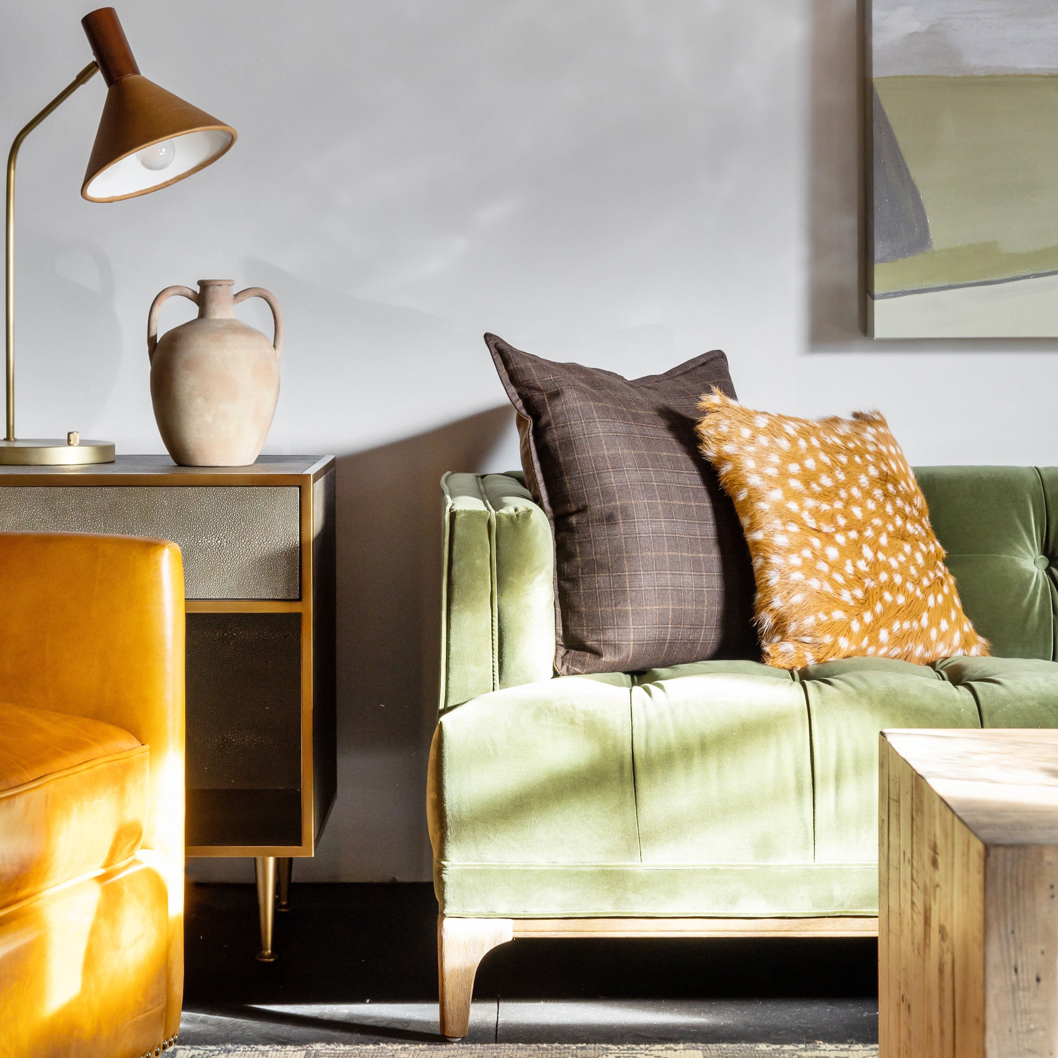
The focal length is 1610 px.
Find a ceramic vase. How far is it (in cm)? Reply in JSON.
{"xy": [215, 377], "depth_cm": 224.2}
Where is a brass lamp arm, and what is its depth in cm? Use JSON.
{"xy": [11, 237], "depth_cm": 233.0}
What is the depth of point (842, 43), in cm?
258.1
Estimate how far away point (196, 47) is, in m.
2.54
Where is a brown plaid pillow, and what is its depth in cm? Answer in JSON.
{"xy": [631, 512], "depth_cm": 215.5}
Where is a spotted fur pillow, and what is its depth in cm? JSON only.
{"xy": [835, 539], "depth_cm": 218.1}
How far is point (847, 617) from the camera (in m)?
2.15
